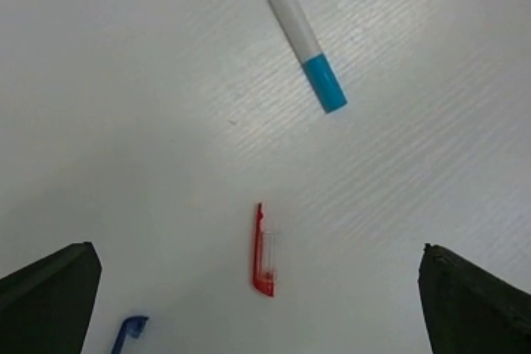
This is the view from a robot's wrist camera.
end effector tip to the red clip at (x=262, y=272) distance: 0.163 m
